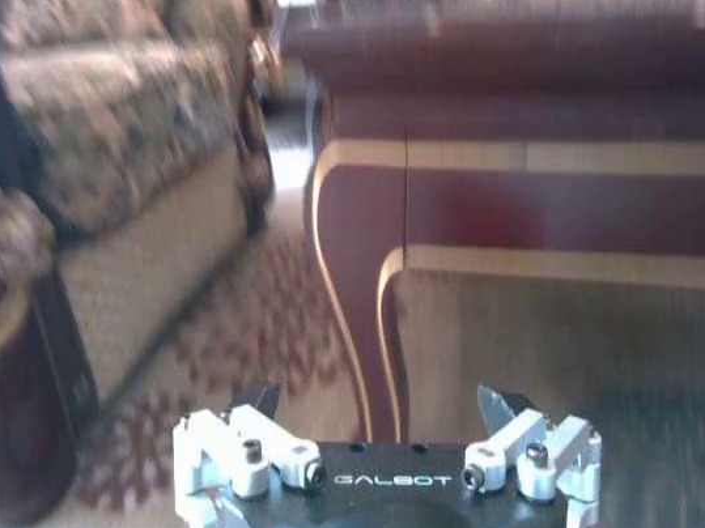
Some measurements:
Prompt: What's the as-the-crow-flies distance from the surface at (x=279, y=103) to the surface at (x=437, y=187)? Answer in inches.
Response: 66.4 inches

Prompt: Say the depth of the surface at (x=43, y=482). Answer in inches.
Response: 25.7 inches

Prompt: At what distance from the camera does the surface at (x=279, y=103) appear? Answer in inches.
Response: 79.6 inches

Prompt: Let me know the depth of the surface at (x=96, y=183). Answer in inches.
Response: 26.9 inches

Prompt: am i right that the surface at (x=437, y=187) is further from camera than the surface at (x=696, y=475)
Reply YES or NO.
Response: NO

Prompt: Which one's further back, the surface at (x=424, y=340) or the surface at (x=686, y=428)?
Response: The surface at (x=424, y=340)

